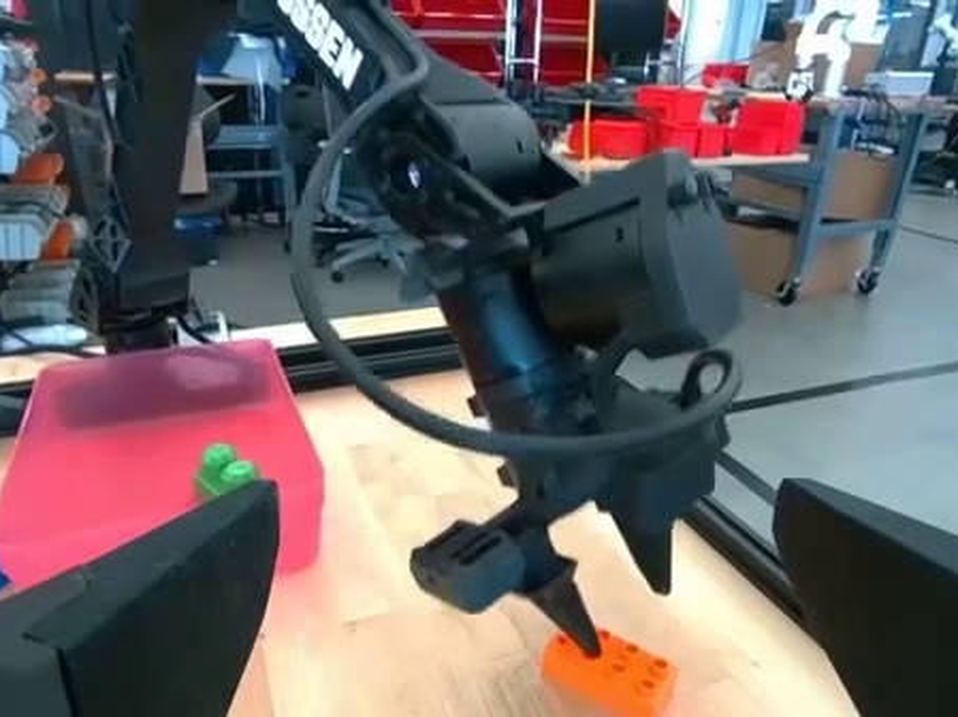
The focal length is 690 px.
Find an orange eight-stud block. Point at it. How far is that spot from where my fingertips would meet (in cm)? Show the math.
Where the fingertips would meet: at (530, 507), depth ≈ 10.9 cm
Orange eight-stud block: at (613, 666), depth ≈ 35.3 cm
Forward = object depth - fingertip depth = 35.3 - 10.9 = 24.4 cm
Right of the fingertips ≈ 6.6 cm
Down from the fingertips ≈ 12.4 cm
Distance = √(forward² + right² + down²) = √(24.4² + 6.6² + 12.4²) = 28.2 cm
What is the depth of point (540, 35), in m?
3.76
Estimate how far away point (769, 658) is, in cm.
38.5
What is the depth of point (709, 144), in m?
2.68
